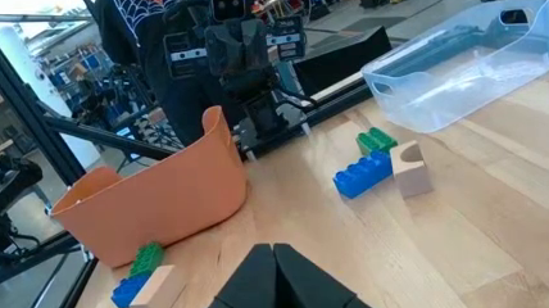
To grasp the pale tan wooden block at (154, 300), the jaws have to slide left.
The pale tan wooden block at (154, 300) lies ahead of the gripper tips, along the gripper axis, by 26.7cm.
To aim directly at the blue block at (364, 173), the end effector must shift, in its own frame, down.
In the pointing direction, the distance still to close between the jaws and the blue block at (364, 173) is 33.5cm.
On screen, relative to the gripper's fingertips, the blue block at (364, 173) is higher.
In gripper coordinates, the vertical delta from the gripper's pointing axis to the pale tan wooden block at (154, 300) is 20.4cm down.
